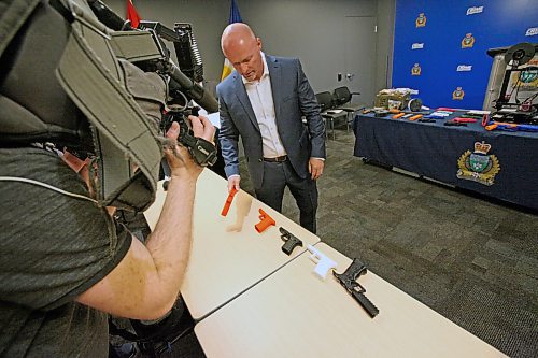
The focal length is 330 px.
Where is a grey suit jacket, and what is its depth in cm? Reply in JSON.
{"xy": [285, 115], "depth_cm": 197.0}
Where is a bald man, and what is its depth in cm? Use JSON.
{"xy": [270, 125], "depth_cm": 200.6}
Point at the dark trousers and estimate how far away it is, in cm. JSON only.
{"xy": [296, 188], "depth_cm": 216.4}
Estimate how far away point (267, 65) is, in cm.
193.9
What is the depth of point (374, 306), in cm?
112.6
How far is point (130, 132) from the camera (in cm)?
61.7
